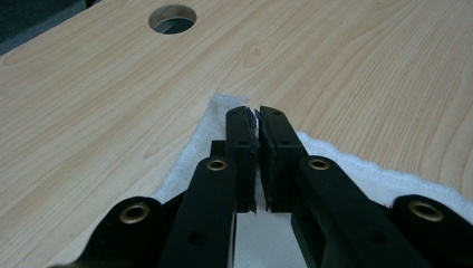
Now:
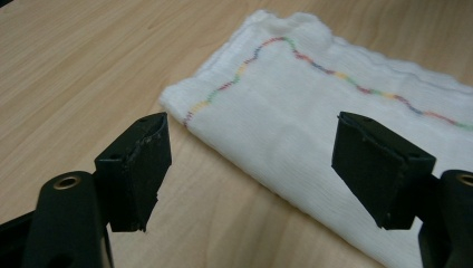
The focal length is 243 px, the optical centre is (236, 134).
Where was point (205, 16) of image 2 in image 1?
hidden
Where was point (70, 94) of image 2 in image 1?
out of view
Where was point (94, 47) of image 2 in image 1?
[63, 184]
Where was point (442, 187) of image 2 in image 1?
on the gripper
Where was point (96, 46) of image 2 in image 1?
[66, 182]
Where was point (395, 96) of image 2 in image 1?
out of view
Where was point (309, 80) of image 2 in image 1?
out of view
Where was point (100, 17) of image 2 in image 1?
[79, 125]
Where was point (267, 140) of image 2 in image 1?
out of view
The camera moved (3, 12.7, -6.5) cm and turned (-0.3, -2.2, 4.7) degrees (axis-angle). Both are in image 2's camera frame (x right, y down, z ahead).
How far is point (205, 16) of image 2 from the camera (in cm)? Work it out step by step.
In image 1: hidden, so can't triangulate
Depth: about 24.4 cm
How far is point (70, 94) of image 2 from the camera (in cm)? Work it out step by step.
In image 1: out of view, so can't triangulate
Depth: about 20.4 cm
